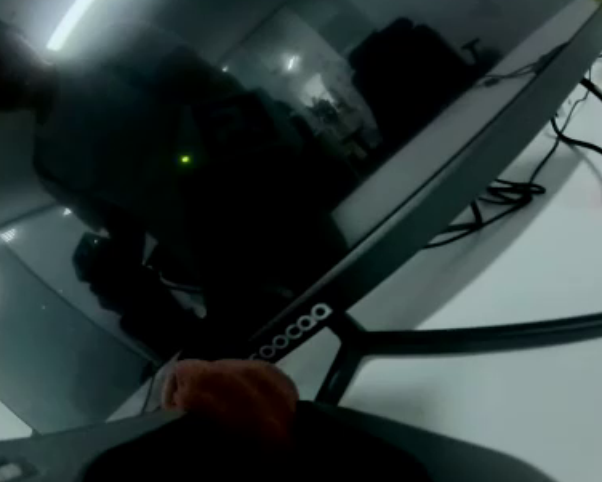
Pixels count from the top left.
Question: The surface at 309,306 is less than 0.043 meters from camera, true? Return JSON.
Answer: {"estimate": false}

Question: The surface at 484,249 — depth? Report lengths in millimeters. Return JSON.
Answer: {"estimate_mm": 191}

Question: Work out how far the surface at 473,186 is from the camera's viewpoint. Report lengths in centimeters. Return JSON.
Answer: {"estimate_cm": 8.7}

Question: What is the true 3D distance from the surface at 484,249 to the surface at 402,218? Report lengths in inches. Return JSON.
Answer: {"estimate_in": 6.3}

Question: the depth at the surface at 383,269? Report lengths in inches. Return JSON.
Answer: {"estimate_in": 3.7}

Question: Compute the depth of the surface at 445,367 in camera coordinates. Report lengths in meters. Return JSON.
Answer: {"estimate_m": 0.135}

